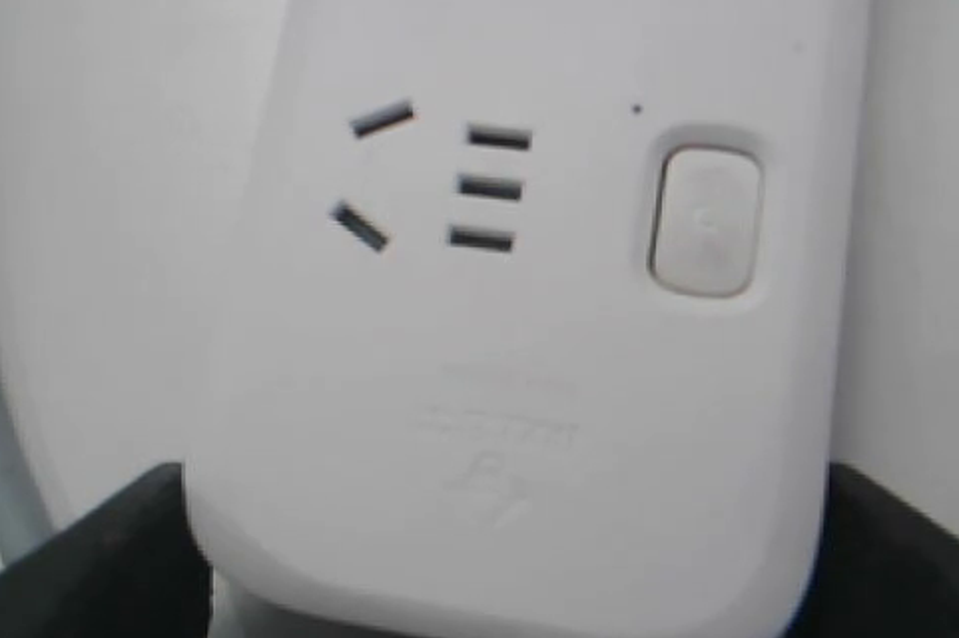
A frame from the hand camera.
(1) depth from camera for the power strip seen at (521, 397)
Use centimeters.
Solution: 9.7 centimeters.
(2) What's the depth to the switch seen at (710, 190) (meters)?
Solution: 0.102 meters.
